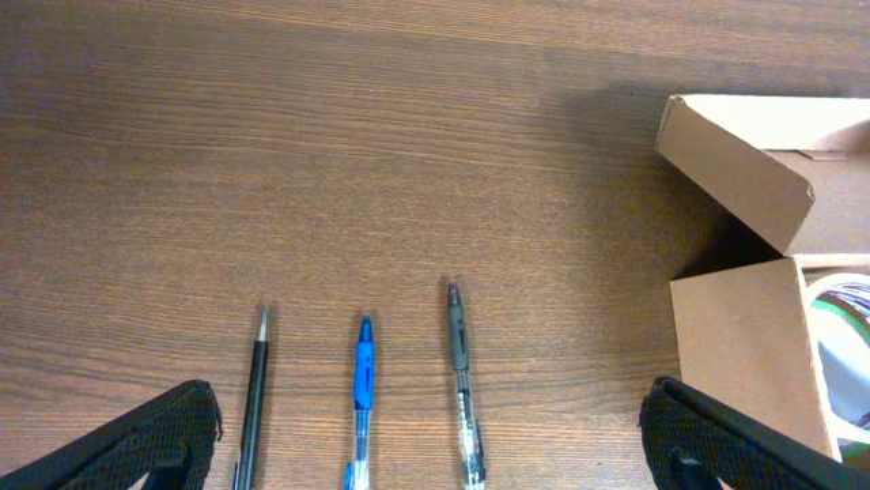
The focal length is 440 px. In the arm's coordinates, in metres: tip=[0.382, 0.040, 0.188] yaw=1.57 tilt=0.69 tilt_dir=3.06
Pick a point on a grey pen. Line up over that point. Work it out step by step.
Grey pen: at (469, 423)
Going straight down, the gripper lands at: (412, 366)
Offset right in the picture ≈ 0.036 m
Offset up in the picture ≈ -0.034 m
Picture right, in the arm's axes = (cos(yaw), sin(yaw)) = (cos(1.57), sin(1.57)) = (0.001, 1.000)
Picture up, in the arm's axes = (-sin(yaw), cos(yaw)) = (-1.000, 0.001)
Move = offset right × picture right + offset up × picture up = 0.036 × (0.001, 1.000) + (-0.034) × (-1.000, 0.001) = (0.034, 0.036) m
New position = tip + move = (0.382, 0.040) + (0.034, 0.036) = (0.416, 0.076) m
Length of the move = √(0.034² + 0.036²) = 0.050 m
Lined up before the move (within 0.02 m)? 0.050 ≥ 0.02, so no
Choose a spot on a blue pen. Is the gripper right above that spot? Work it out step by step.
Blue pen: at (363, 380)
Going straight down, the gripper lands at: (412, 366)
Offset right in the picture ≈ -0.031 m
Offset up in the picture ≈ -0.008 m
Picture right, in the arm's axes = (cos(yaw), sin(yaw)) = (cos(1.57), sin(1.57)) = (0.001, 1.000)
Picture up, in the arm's axes = (-sin(yaw), cos(yaw)) = (-1.000, 0.001)
Move = offset right × picture right + offset up × picture up = -0.031 × (0.001, 1.000) + (-0.008) × (-1.000, 0.001) = (0.008, -0.031) m
New position = tip + move = (0.382, 0.040) + (0.008, -0.031) = (0.390, 0.009) m
Length of the move = √(0.008² + (-0.031)²) = 0.032 m
Lined up (within 0.02 m)? 0.032 ≥ 0.02, so no
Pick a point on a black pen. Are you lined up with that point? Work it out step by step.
Black pen: at (246, 464)
Going straight down, the gripper lands at: (412, 366)
Offset right in the picture ≈ -0.099 m
Offset up in the picture ≈ -0.057 m
Picture right, in the arm's axes = (cos(yaw), sin(yaw)) = (cos(1.57), sin(1.57)) = (0.001, 1.000)
Picture up, in the arm's axes = (-sin(yaw), cos(yaw)) = (-1.000, 0.001)
Move = offset right × picture right + offset up × picture up = -0.099 × (0.001, 1.000) + (-0.057) × (-1.000, 0.001) = (0.057, -0.099) m
New position = tip + move = (0.382, 0.040) + (0.057, -0.099) = (0.439, -0.059) m
Length of the move = √(0.057² + (-0.099)²) = 0.114 m
Lined up (within 0.02 m)? 0.114 ≥ 0.02, so no
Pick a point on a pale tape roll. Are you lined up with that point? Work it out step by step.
Pale tape roll: at (840, 339)
Going straight down, the gripper lands at: (412, 366)
Offset right in the picture ≈ 0.264 m
Offset up in the picture ≈ 0.019 m
Picture right, in the arm's axes = (cos(yaw), sin(yaw)) = (cos(1.57), sin(1.57)) = (0.001, 1.000)
Picture up, in the arm's axes = (-sin(yaw), cos(yaw)) = (-1.000, 0.001)
Move = offset right × picture right + offset up × picture up = 0.264 × (0.001, 1.000) + 0.019 × (-1.000, 0.001) = (-0.019, 0.264) m
New position = tip + move = (0.382, 0.040) + (-0.019, 0.264) = (0.363, 0.304) m
Length of the move = √((-0.019)² + 0.264²) = 0.265 m
Lined up (within 0.02 m)? 0.265 ≥ 0.02, so no
